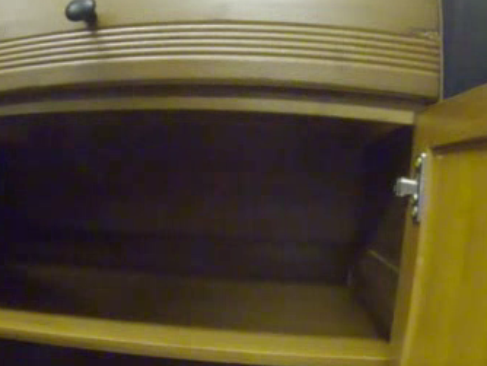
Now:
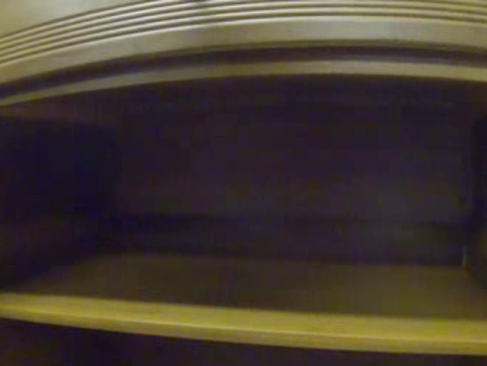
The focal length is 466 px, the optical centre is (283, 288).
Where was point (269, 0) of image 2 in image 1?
[153, 39]
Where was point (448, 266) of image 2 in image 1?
[330, 283]
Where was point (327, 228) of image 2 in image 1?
[216, 245]
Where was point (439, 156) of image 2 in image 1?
[326, 179]
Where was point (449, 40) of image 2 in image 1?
[313, 79]
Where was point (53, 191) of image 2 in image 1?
out of view
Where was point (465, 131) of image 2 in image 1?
[354, 156]
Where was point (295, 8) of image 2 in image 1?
[175, 47]
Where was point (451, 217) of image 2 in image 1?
[335, 238]
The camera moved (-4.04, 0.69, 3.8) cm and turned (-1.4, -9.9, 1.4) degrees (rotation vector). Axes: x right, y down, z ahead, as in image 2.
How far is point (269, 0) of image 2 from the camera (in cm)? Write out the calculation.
Same point in image 1: (153, 39)
Lens distortion: too large to triangulate
Estimated depth ~ 26.0 cm
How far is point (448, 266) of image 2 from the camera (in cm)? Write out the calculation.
Same point in image 1: (330, 283)
Lens distortion: too large to triangulate
Estimated depth ~ 56.4 cm
